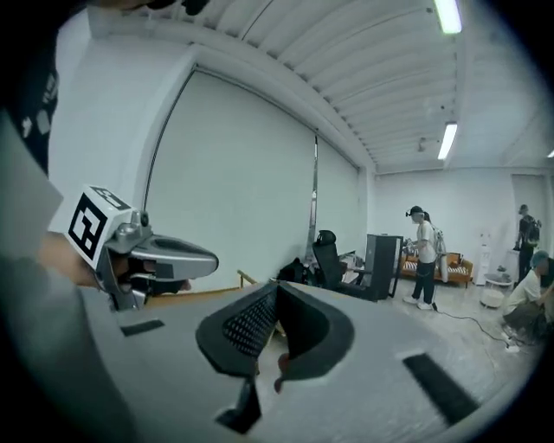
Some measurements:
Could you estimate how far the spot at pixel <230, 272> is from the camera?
105.2 centimetres

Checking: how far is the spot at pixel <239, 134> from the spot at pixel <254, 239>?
100.3 centimetres

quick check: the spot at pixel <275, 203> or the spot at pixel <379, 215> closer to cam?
the spot at pixel <275, 203>

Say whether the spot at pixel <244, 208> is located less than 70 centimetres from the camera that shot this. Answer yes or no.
no

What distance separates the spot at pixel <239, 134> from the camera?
107.3 centimetres

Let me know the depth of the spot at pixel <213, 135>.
92.5 centimetres

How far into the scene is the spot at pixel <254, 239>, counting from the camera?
121.3 centimetres

